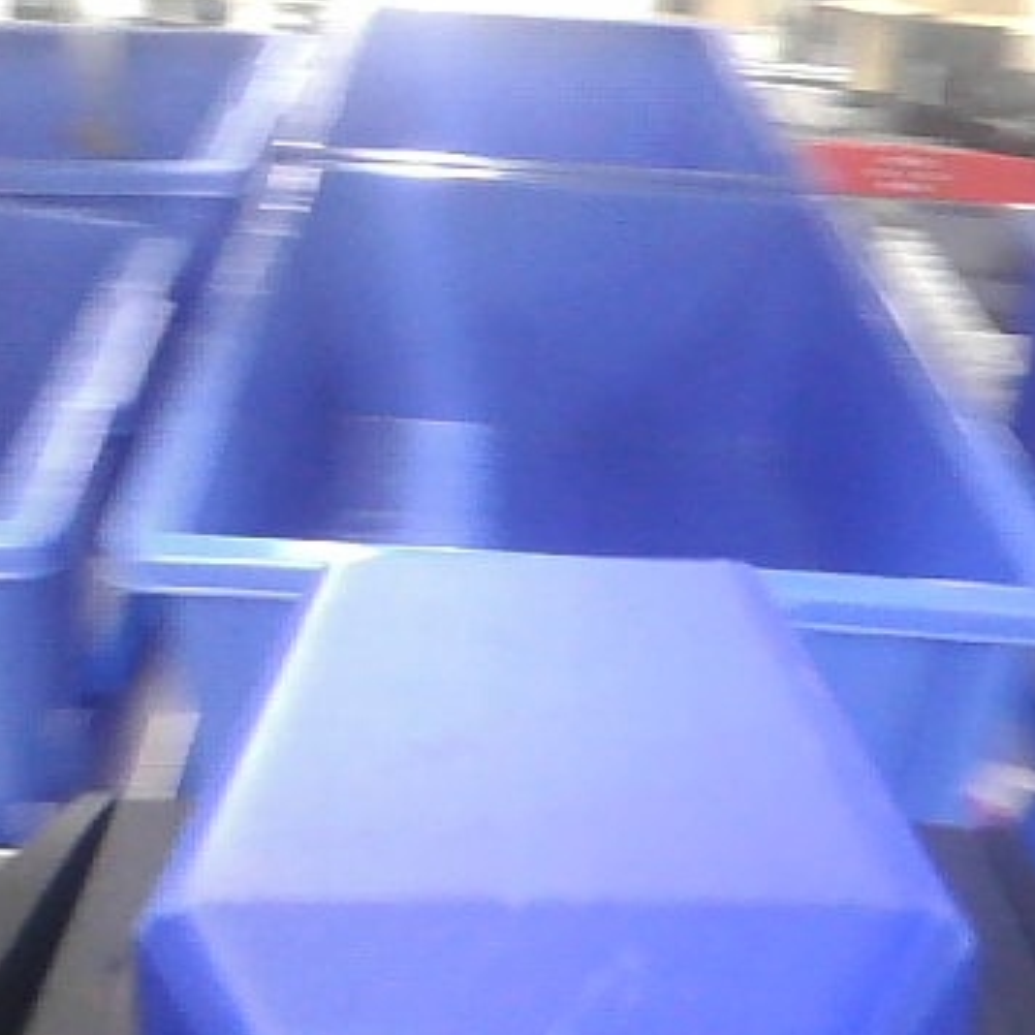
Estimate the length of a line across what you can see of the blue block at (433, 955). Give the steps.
Physical span ≈ 4.3 cm
Opposite edges: (141, 955), (969, 955)
Span in the image = 969 − 141 = 828 px
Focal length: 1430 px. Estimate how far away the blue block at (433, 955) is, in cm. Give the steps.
Depth = focal length × physical span ÷ span in the image = 1430 × 4.3 ÷ 828 = 7.4 cm
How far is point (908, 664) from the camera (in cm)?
54.9
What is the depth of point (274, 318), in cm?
75.9
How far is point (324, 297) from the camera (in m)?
0.92
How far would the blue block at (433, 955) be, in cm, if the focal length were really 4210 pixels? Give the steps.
Depth = focal length × physical span ÷ span in the image = 4210 × 4.3 ÷ 828 = 21.9 cm
